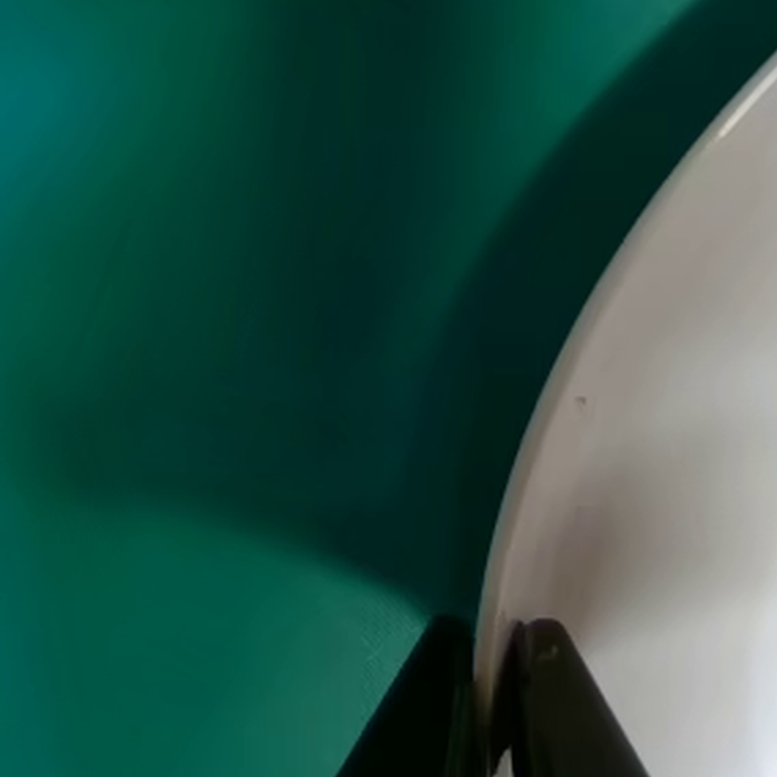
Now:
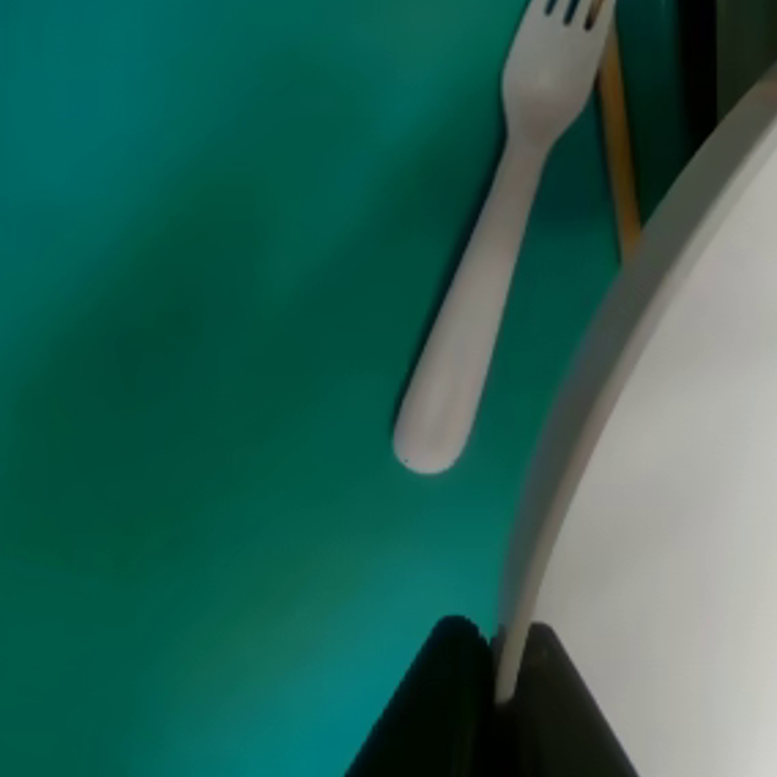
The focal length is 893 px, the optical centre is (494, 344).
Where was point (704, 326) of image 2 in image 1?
moved
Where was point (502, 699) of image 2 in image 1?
on the gripper
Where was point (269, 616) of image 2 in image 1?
out of view
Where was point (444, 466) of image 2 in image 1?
out of view
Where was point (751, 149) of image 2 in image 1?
moved
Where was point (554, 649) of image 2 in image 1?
on the gripper
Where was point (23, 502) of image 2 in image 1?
out of view
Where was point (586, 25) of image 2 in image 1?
out of view
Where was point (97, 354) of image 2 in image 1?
out of view
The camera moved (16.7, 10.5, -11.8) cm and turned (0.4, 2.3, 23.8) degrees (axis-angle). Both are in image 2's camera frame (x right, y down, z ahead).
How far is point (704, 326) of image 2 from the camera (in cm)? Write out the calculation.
Match in image 1: it moved, so can't triangulate
Depth by eye: about 8.9 cm
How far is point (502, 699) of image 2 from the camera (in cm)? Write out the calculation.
Match in image 1: it moves with the camera, so can't triangulate
Depth by eye: about 7.8 cm
